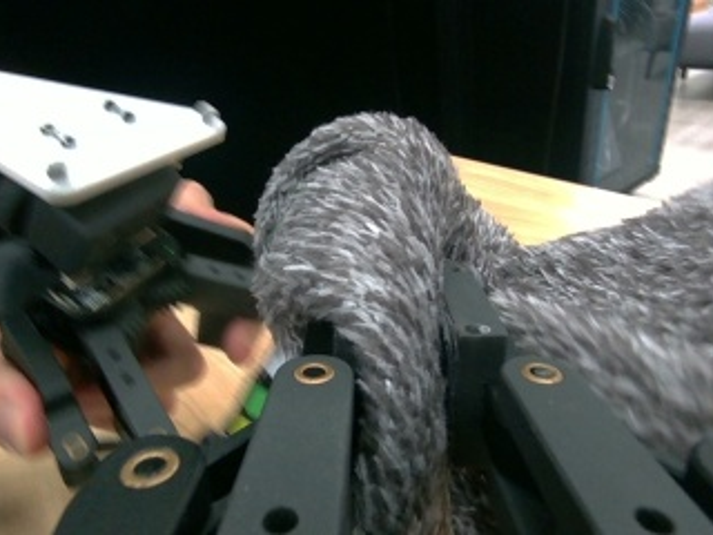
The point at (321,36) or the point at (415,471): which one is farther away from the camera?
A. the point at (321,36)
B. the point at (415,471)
A
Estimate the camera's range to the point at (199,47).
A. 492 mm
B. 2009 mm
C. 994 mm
C
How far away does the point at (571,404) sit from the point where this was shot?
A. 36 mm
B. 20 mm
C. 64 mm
C
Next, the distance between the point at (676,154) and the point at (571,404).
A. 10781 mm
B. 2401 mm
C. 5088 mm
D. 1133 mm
B
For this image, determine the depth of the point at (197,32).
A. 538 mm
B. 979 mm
B
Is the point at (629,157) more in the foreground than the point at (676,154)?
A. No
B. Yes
B
